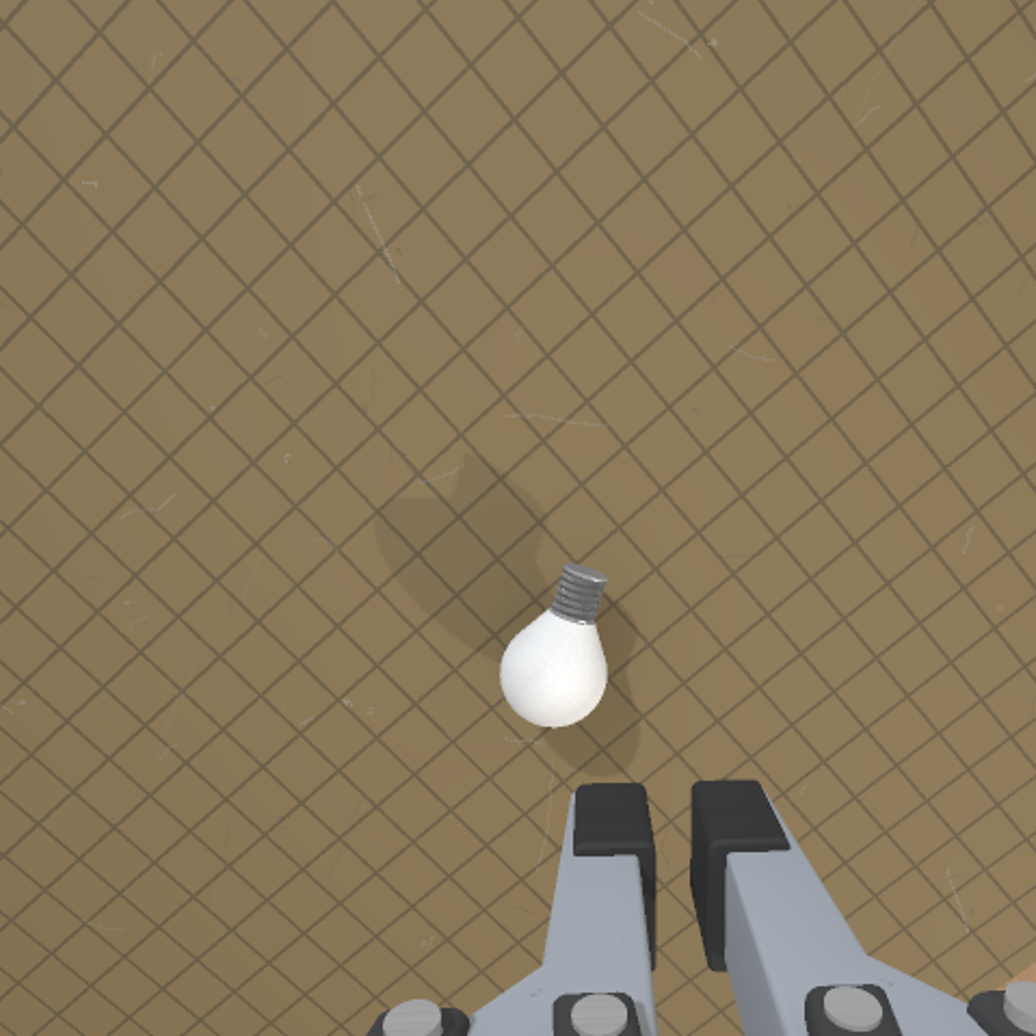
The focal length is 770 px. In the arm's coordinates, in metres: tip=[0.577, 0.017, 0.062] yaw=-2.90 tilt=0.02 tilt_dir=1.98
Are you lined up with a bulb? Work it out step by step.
Bulb: pixel (559, 656)
Going straight down, the gripper lands at: (629, 642)
Gap right in the picture ≈ -0.018 m
Gap up in the picture ≈ 0.005 m
Picture right, in the arm's axes = (cos(yaw), sin(yaw)) = (cos(-2.90), sin(-2.90)) = (-0.971, -0.239)
Picture up, in the arm's axes = (-sin(yaw), cos(yaw)) = (0.239, -0.971)
Move = gap right · picture right + gap up · picture up = -0.018 · (-0.971, -0.239) + 0.005 · (0.239, -0.971) = (0.019, -0.001) m
Goal = tip + move = (0.577, 0.017) + (0.019, -0.001) = (0.596, 0.016) m
Length of the move = √(0.019² + (-0.001)²) = 0.019 m
Lined up (within 0.02 m)? 0.019 < 0.02, so yes
